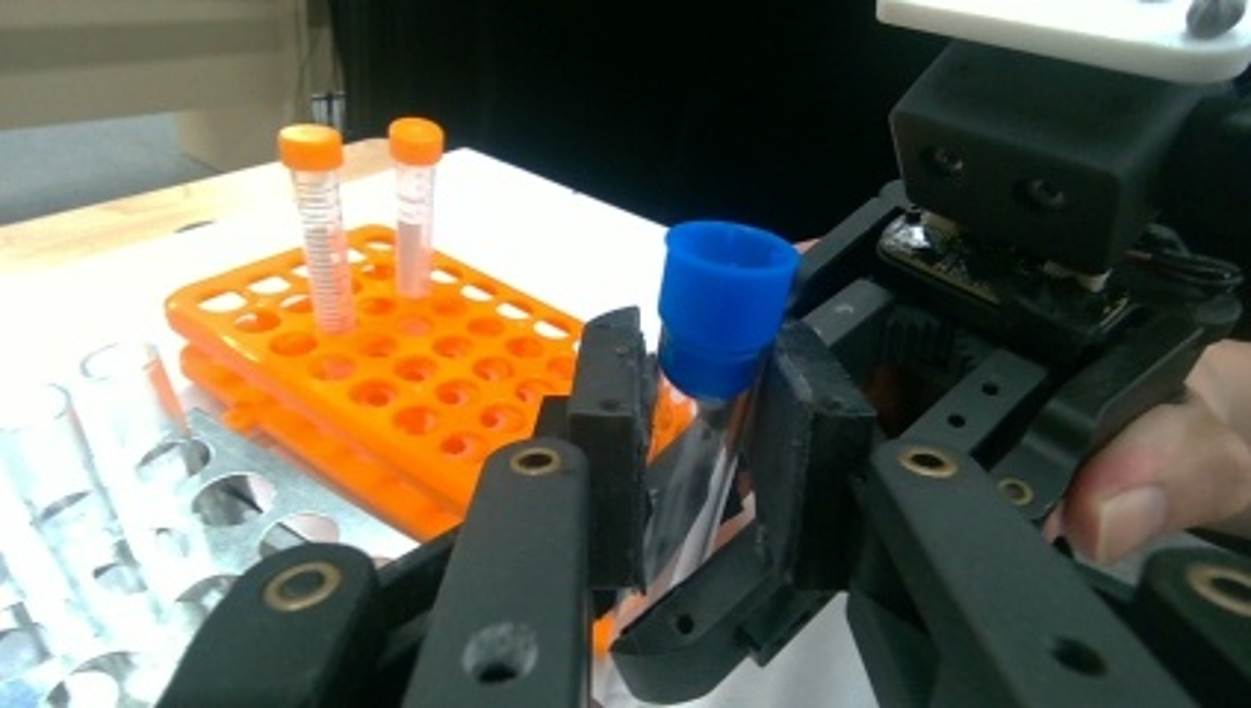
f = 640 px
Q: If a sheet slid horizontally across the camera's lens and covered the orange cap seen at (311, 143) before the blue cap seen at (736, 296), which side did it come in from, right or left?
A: Left.
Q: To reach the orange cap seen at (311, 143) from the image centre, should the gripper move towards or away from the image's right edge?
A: Away from.
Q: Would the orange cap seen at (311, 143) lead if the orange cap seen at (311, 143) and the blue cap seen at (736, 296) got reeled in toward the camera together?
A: No.
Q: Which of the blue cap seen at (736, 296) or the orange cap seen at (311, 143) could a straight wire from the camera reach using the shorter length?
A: The blue cap.
